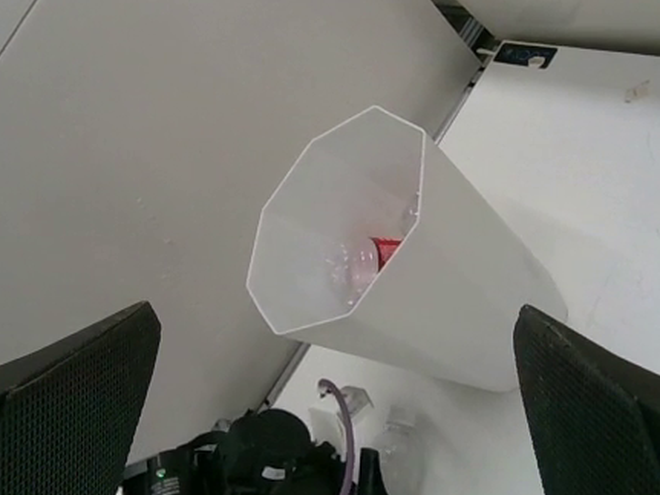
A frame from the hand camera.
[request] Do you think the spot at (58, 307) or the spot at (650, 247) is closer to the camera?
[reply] the spot at (650, 247)
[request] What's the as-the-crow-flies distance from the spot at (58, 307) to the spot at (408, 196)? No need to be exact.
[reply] 49 cm
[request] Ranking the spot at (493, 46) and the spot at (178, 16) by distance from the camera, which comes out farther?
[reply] the spot at (493, 46)
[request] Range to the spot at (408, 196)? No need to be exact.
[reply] 63 cm
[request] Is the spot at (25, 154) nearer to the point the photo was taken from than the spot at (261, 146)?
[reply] yes
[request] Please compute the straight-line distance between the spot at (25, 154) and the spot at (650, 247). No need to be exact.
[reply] 70 cm
